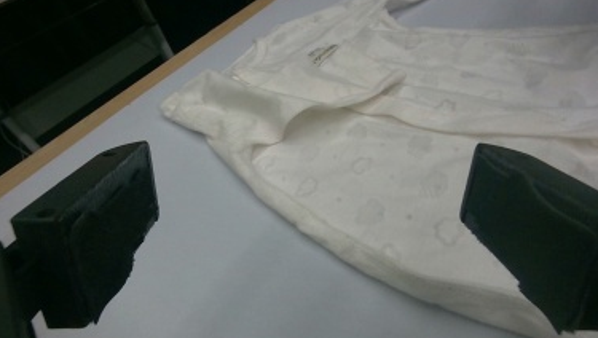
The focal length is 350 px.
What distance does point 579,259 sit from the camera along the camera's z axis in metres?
0.064

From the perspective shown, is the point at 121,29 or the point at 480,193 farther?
the point at 121,29

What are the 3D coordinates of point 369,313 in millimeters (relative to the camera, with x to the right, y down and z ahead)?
(32, 67, 161)

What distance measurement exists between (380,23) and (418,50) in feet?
0.240

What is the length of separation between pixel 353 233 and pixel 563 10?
0.280 meters

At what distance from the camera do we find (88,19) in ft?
5.054

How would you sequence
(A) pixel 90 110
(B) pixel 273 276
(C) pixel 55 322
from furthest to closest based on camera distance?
(A) pixel 90 110, (B) pixel 273 276, (C) pixel 55 322

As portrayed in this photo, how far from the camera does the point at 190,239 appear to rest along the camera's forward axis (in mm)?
221

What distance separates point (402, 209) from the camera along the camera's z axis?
0.637 feet

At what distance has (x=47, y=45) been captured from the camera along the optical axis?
4.712 feet

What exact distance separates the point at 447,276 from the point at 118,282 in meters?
0.139

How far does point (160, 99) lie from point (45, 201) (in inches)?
13.58

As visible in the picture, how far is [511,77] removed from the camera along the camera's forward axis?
0.825 feet

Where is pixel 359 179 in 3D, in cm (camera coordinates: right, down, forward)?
(3.8, 0.6, 21.8)

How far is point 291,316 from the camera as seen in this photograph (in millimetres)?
169

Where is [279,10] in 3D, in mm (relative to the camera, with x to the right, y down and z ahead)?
(-28, -225, 491)

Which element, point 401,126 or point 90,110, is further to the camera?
point 90,110

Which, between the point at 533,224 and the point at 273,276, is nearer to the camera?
the point at 533,224

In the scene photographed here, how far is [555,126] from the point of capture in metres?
0.192

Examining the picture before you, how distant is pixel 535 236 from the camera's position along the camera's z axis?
7.4cm

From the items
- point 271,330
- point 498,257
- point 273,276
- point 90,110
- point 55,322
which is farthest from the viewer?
point 90,110

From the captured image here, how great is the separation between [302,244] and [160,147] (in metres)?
0.183

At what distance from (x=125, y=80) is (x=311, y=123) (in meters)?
1.705
